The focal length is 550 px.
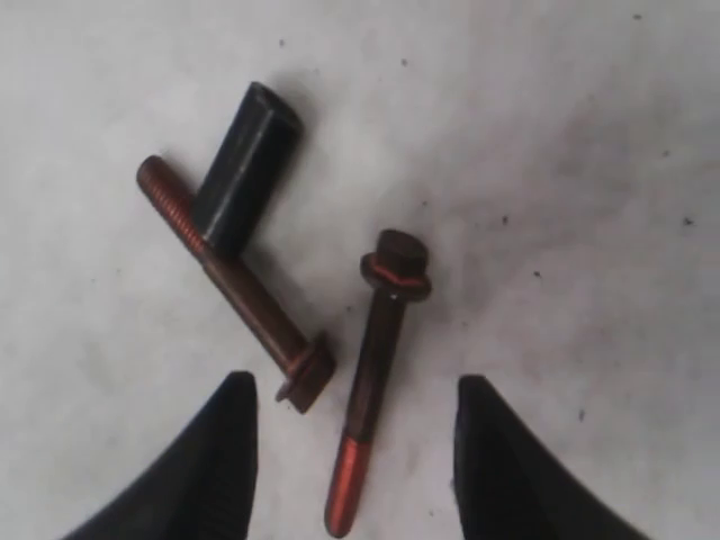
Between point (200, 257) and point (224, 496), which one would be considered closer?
point (224, 496)

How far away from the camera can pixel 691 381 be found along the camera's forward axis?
0.469 feet

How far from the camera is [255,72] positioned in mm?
148

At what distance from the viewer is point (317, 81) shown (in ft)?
0.467

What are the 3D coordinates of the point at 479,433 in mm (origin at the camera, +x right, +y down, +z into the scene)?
(20, 34, 100)

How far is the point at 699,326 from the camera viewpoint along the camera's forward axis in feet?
0.457

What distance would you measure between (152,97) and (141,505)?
0.113 meters

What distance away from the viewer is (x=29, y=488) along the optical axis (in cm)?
20.0

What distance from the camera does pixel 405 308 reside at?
0.490ft

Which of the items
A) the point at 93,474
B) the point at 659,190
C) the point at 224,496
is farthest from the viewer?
the point at 93,474

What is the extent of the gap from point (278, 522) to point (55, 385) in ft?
0.288

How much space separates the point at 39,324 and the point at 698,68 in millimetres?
202

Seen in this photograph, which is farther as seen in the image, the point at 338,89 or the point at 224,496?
the point at 338,89

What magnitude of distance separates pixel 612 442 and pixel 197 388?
0.124 metres

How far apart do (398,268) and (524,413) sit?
5.4 cm

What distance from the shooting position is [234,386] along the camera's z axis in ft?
0.361

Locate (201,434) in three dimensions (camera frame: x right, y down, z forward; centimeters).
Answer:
(-2.8, 3.2, 9.4)

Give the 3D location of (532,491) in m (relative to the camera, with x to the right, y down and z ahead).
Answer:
(0.024, 0.036, 0.083)

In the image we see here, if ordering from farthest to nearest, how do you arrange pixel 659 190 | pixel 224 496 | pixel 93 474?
pixel 93 474
pixel 659 190
pixel 224 496

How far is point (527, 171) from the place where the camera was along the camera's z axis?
0.137m

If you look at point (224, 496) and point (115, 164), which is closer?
point (224, 496)

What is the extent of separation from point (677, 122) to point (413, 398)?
0.318ft

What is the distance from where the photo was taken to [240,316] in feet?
0.515
